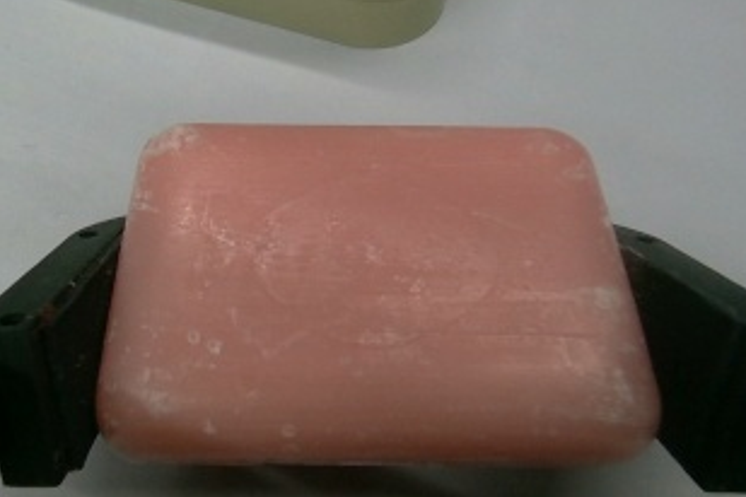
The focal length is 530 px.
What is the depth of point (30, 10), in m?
0.140
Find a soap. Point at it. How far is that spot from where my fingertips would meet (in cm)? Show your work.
Where the fingertips would meet: pixel (354, 259), depth ≈ 11.2 cm
Soap: pixel (375, 312), depth ≈ 6.7 cm
Ahead = object depth - fingertip depth = 6.7 - 11.2 = -4.5 cm
Right of the fingertips ≈ -0.1 cm
Down from the fingertips ≈ 0.4 cm
Distance = √(ahead² + right² + down²) = √((-4.5)² + (-0.1)² + 0.4²) = 4.5 cm
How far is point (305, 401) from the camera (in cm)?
6.2
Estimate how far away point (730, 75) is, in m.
0.131
